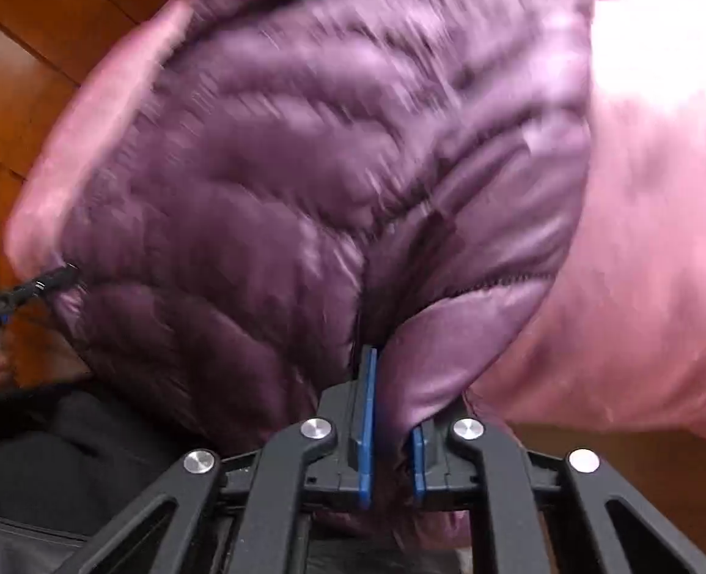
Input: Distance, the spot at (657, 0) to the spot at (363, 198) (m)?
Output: ~0.211 m
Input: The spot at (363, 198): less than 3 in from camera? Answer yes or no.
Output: No
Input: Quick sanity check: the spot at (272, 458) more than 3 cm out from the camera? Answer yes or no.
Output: Yes
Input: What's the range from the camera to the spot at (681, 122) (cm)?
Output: ~9.4 cm
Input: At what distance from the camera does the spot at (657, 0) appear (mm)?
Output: ~110 mm
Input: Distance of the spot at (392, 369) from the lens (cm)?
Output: ~9.3 cm
